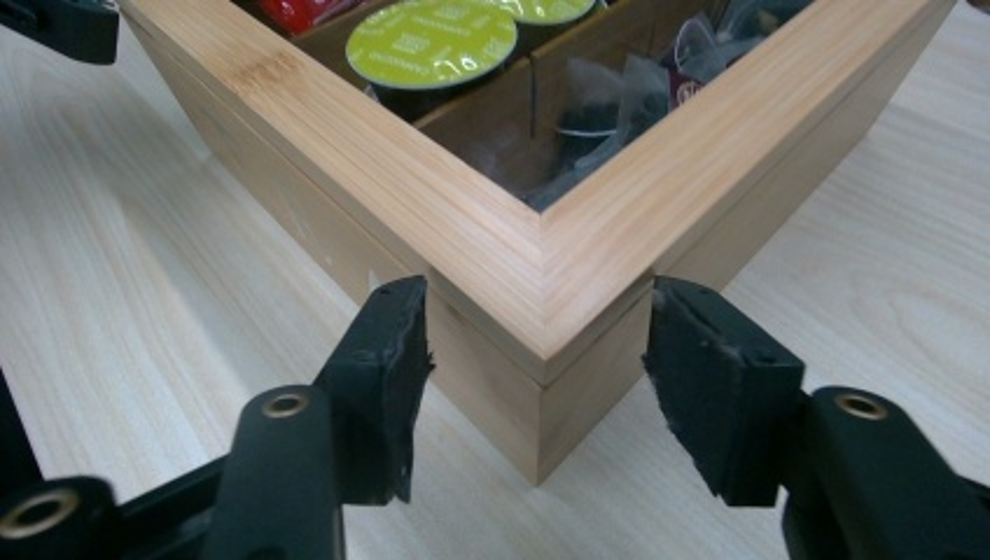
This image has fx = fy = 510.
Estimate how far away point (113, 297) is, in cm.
20.7
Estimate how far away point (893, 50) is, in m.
0.148
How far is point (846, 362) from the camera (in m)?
0.174
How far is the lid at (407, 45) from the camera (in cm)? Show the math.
Actual size ≈ 5.3 cm
Opposite edges: (346, 45), (514, 45)
Size in the image = 514 - 346 = 168 px
Depth = focal length * actual size / size in the image = 510 * 5.3 / 168 = 16.1 cm
